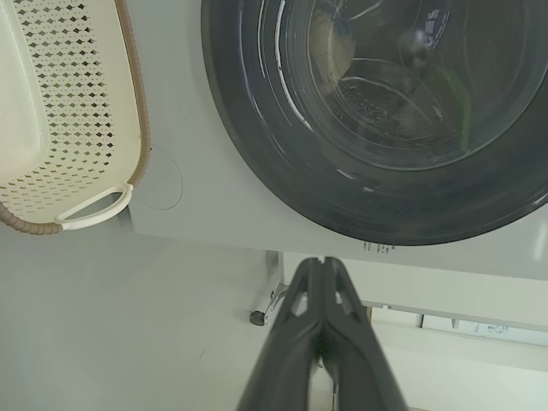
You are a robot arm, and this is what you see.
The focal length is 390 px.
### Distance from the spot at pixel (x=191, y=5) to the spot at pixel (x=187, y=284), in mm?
702 mm

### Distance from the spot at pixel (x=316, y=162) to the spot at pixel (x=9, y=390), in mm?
509 mm

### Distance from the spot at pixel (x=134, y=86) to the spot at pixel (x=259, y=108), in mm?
152 mm

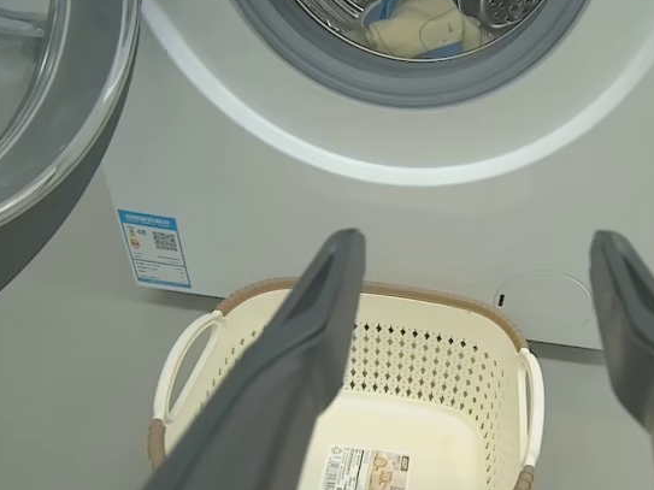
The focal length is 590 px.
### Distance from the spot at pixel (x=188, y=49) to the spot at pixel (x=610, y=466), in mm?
569 mm

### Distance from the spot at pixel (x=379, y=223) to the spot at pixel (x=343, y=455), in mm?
223 mm

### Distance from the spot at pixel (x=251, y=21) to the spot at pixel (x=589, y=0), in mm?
290 mm

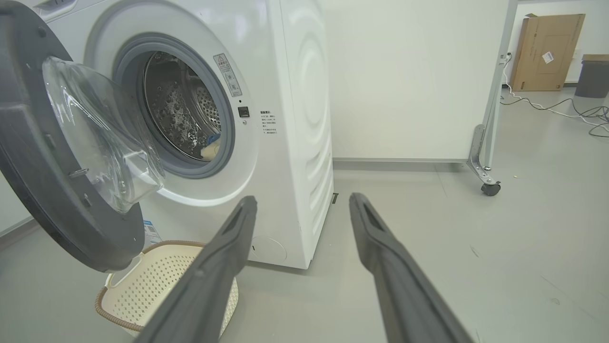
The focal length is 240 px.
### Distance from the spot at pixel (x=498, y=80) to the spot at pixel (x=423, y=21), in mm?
374 mm

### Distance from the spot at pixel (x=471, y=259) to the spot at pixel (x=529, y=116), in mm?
1719 mm

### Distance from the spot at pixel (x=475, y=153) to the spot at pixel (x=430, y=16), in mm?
594 mm

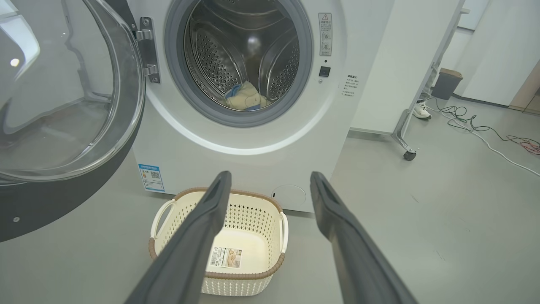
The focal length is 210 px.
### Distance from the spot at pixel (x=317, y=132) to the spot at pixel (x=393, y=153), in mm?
893 mm

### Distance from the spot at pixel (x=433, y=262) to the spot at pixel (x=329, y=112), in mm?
578 mm

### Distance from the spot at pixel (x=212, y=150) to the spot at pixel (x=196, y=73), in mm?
207 mm

